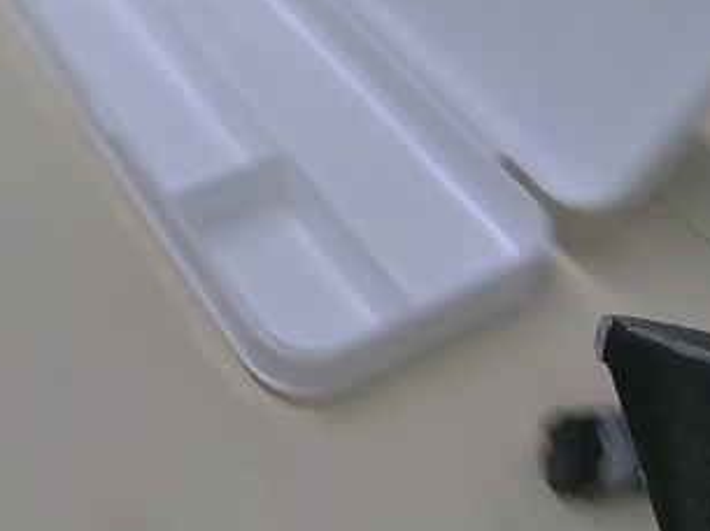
How far do you reckon the spot at pixel (26, 98) is from the spot at pixel (299, 392)?
A) 0.141 meters
B) 0.201 meters
A) 0.141 meters
How far do you reckon the spot at pixel (171, 8) is from the spot at pixel (80, 222)?
A) 0.106 meters
B) 0.056 meters
C) 0.373 meters
D) 0.198 meters
A) 0.106 meters
How far do you reckon the spot at pixel (534, 499) is from the spot at pixel (536, 492)?
0.002 meters
Along the viewing direction, how far away is the spot at pixel (536, 492)?
A) 0.407 meters
B) 0.245 meters
B) 0.245 meters
